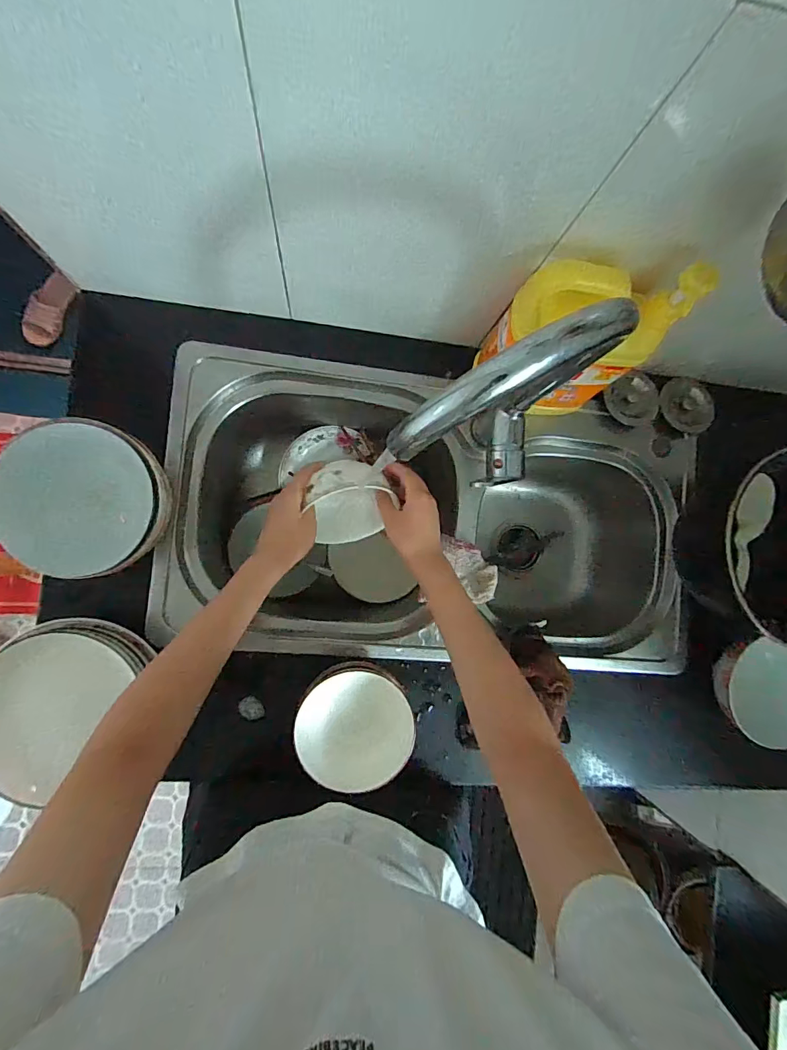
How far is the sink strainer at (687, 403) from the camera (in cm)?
64.0
